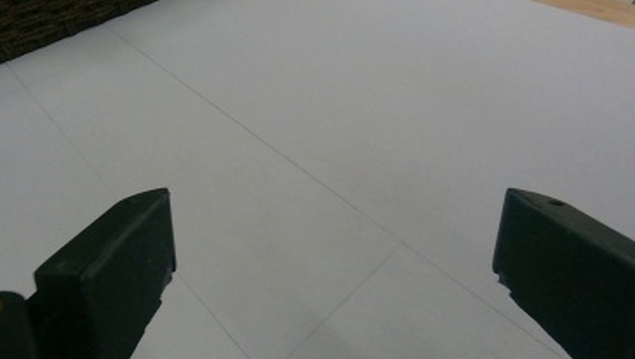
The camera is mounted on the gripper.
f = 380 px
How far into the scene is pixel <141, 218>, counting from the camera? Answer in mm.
That's 76 millimeters.
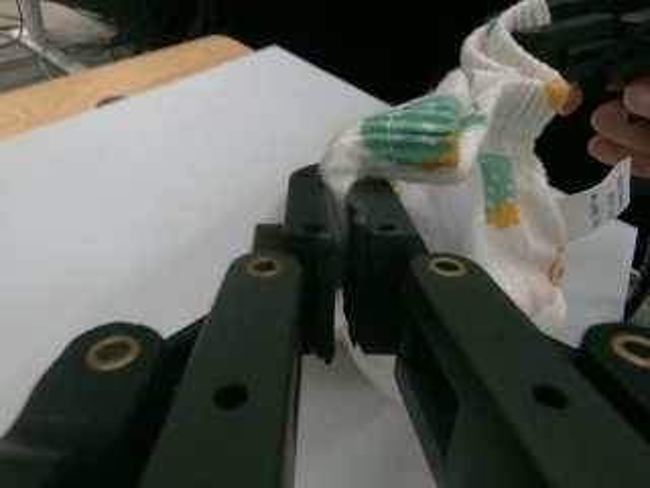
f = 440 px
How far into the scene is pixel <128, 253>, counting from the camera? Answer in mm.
That's 307 millimeters.
